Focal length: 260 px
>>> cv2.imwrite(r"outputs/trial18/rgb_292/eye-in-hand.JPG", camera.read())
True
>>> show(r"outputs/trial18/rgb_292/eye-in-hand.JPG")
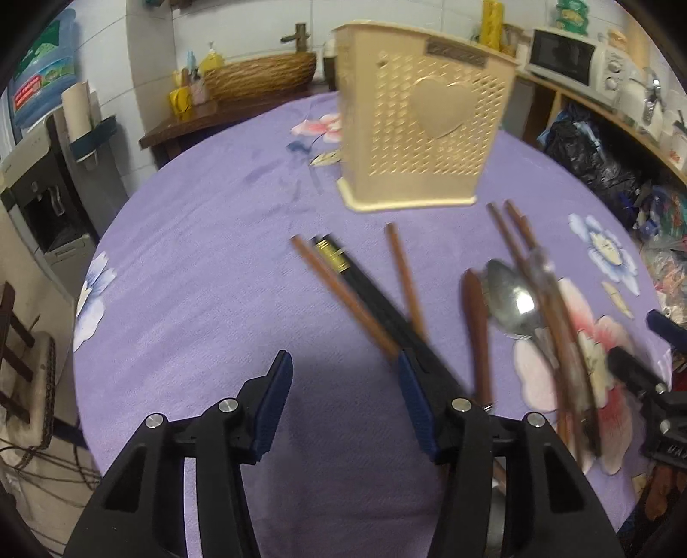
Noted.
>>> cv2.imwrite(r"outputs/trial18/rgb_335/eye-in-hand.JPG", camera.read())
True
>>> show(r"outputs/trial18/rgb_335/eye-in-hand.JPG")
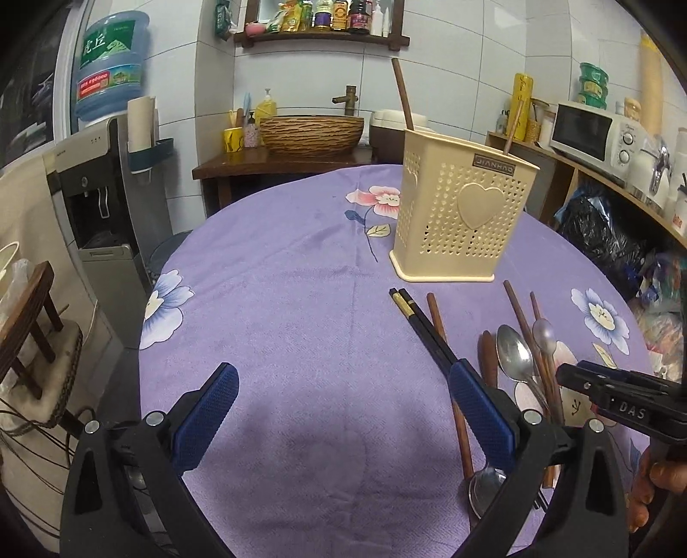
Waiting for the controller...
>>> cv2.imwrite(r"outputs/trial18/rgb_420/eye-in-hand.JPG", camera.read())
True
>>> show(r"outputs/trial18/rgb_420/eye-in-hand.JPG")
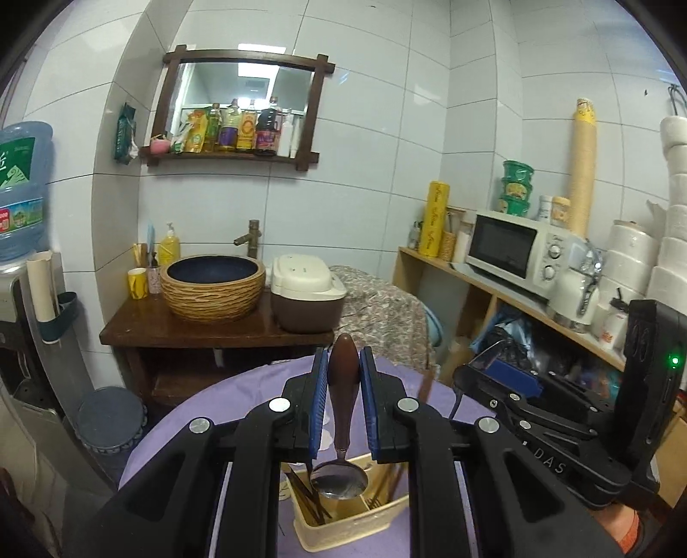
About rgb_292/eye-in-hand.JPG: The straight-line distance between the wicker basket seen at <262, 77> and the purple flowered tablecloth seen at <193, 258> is 0.68m.
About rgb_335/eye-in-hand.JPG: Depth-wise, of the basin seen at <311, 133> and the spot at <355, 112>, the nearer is the basin seen at <311, 133>.
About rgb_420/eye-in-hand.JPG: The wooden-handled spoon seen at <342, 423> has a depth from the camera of 0.11m.
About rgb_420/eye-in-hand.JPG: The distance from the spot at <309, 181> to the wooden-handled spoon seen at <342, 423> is 1.13m.
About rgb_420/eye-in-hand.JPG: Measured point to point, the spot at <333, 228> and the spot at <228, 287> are 0.64m apart.
